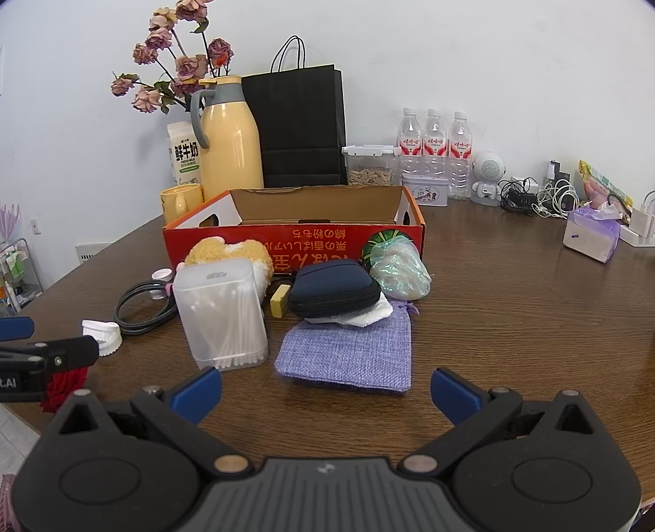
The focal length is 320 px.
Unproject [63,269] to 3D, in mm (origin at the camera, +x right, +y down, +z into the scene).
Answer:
(-1353, -19, 1244)

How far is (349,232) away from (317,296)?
13.3 cm

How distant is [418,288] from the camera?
31.1 centimetres

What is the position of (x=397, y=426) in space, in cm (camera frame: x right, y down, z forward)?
(4.7, 10.8, 19.5)

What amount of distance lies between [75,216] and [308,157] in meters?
1.114

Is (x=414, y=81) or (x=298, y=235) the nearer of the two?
(x=298, y=235)

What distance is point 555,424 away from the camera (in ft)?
0.195

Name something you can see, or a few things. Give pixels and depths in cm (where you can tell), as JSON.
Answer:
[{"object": "clear cotton swab box", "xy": [220, 312]}, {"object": "dark zip case", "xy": [334, 287], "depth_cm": 24.5}, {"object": "purple cloth pouch", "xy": [348, 355], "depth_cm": 22.9}, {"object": "small yellow block", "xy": [279, 300]}]

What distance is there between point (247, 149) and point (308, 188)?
186 millimetres

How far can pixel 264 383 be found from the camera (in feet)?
0.779

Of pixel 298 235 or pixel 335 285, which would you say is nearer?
pixel 335 285

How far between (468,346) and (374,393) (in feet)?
0.344

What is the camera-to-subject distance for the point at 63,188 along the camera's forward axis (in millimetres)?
1038

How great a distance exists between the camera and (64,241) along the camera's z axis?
1164 mm

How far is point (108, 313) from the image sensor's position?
1.113ft

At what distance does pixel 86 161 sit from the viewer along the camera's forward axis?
0.964 meters

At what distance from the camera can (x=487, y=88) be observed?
2.174 feet

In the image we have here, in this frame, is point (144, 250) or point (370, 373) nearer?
point (370, 373)
